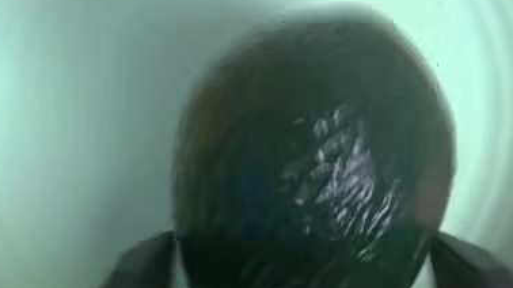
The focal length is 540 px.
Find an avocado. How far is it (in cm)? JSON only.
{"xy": [304, 246], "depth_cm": 10.7}
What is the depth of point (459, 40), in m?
0.157
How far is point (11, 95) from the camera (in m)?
0.170
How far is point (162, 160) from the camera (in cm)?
16.3
